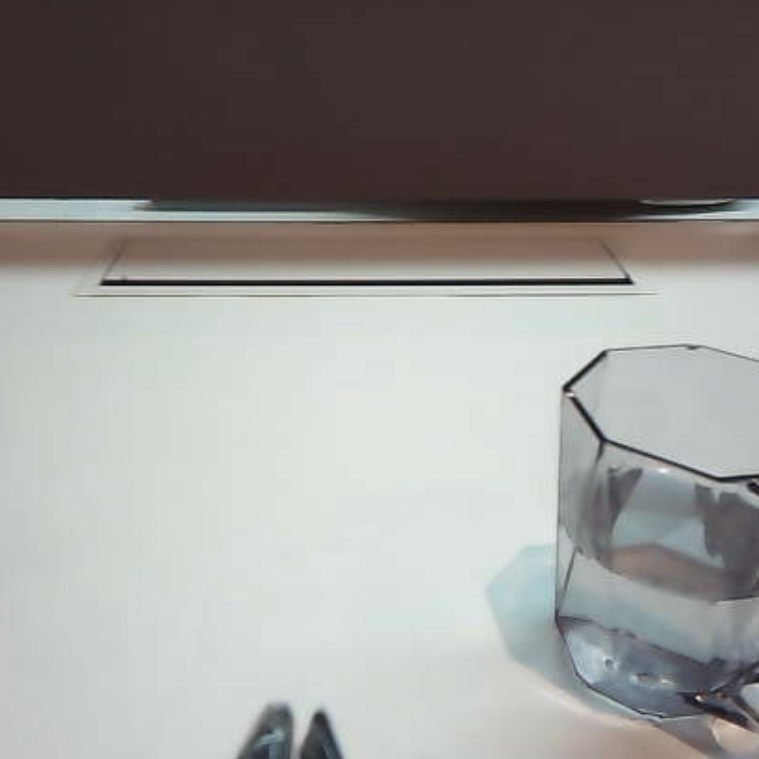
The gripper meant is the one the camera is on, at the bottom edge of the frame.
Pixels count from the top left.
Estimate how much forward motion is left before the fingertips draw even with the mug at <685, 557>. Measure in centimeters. 13.2 centimeters.
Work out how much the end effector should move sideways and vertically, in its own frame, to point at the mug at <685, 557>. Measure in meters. It's 0.097 meters to the right and 0.080 meters down in the gripper's frame.
